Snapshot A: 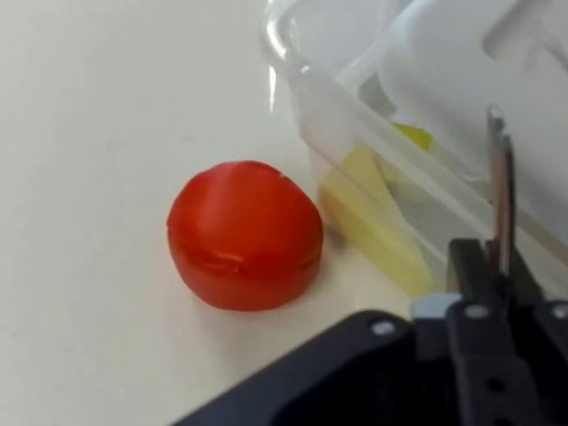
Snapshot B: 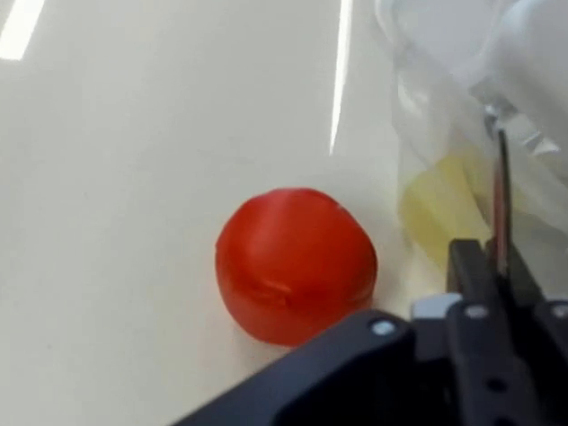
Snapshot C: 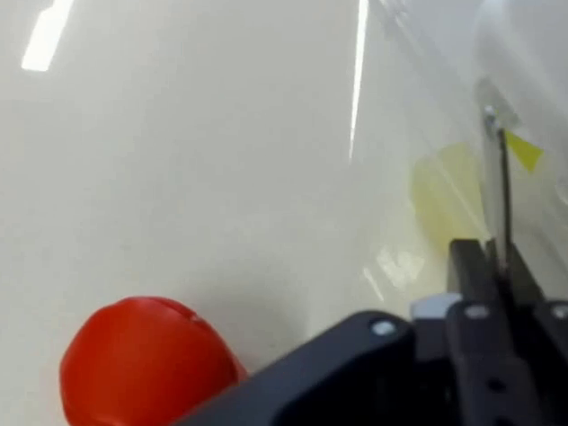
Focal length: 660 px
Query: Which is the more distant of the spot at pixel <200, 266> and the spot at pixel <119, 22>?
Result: the spot at pixel <119, 22>
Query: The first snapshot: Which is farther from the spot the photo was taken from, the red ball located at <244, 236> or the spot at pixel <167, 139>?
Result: the spot at pixel <167, 139>
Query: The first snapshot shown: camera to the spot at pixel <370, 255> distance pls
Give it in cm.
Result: 27.8 cm
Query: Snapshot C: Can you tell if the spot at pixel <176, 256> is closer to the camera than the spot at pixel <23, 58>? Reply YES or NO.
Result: YES
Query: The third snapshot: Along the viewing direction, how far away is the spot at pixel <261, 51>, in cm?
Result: 32.6 cm
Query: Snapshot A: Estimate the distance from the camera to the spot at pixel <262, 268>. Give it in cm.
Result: 23.7 cm
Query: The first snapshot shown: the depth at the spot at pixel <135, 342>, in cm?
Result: 26.2 cm
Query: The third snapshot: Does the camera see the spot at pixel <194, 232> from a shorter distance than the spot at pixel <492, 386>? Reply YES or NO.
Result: NO
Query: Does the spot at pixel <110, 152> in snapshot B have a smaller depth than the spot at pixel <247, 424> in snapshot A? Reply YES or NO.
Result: NO
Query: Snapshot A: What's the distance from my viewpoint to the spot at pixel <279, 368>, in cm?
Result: 10.9 cm
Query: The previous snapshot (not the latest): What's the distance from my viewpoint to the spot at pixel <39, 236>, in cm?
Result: 27.1 cm
